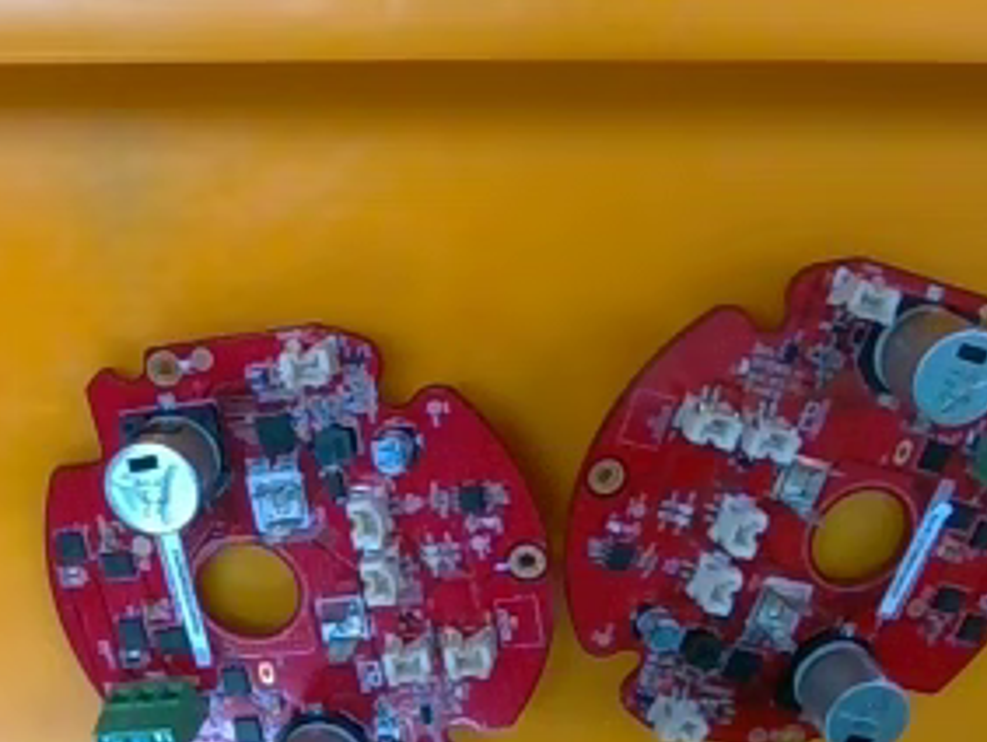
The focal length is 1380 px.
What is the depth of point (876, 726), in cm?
24.1
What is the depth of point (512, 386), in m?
0.24
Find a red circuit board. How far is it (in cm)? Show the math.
Location: (453, 537)
Opposite edges: (50, 565), (547, 565)
Span in the image = 547 - 50 = 497 px
True span: about 9.0 cm
Depth = focal length * true span / span in the image = 1380 * 9.0 / 497 = 25.0 cm
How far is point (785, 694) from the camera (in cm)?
25.2
